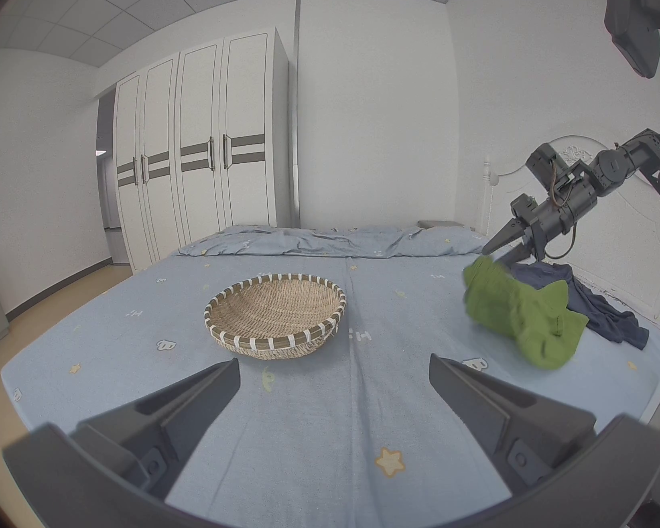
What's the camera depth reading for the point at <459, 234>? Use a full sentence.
The point at <459, 234> has a depth from the camera of 97 cm.
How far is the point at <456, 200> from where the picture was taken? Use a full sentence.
The point at <456, 200> has a depth from the camera of 180 cm.
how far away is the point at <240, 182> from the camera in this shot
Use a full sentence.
The estimated depth of the point at <240, 182> from the camera is 132 cm.
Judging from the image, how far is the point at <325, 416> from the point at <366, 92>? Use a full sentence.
The straight-line distance between the point at <325, 416> and the point at <366, 92> is 217 cm.
